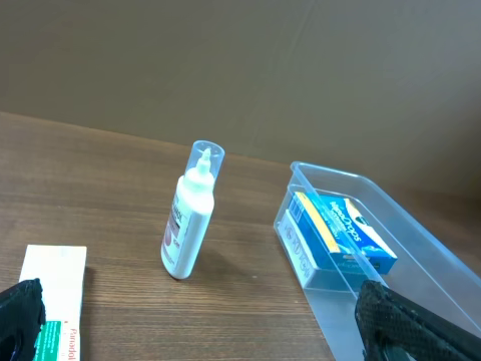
### To hold on to the container at x=429, y=276 for as long as possible while panning, which way should the camera go, right or left?
right

### If a pan meant to centre the container at x=429, y=276 went the wrong way, which edge of the view would the container at x=429, y=276 drift toward, left or right?
right

